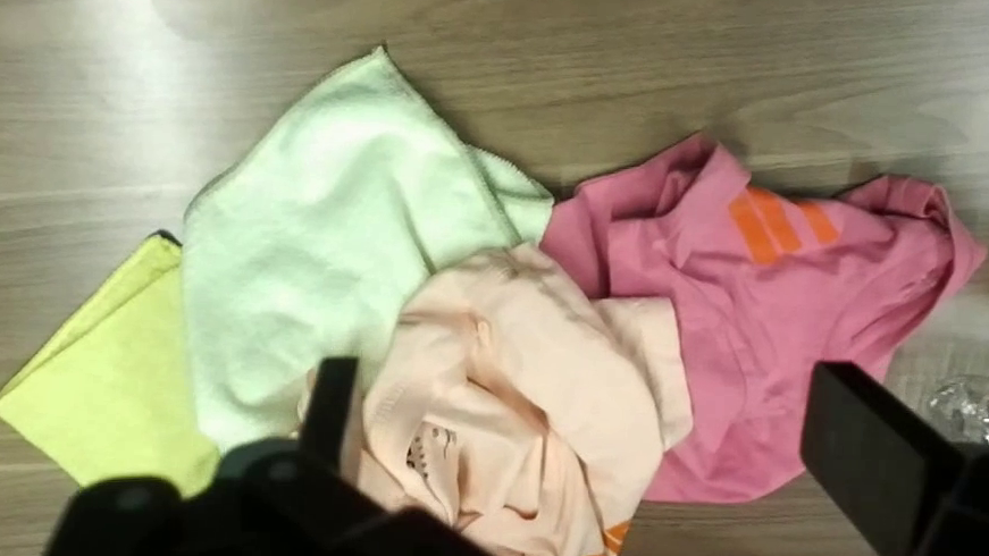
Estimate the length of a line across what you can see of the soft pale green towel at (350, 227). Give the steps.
True size ~ 18.5 cm
Opposite edges: (192, 360), (458, 138)
Size in the image = sqrt((458 - 192)**2 + (360 - 138)**2) = 346 px
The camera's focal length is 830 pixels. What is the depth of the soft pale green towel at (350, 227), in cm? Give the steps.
Depth = focal length * true size / size in the image = 830 * 18.5 / 346 = 44.4 cm
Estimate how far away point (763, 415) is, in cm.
50.8
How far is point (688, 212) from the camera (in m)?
0.444
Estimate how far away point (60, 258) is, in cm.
47.9
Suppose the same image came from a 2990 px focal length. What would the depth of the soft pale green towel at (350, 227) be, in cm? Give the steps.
Depth = focal length * true size / size in the image = 2990 * 18.5 / 346 = 159.9 cm
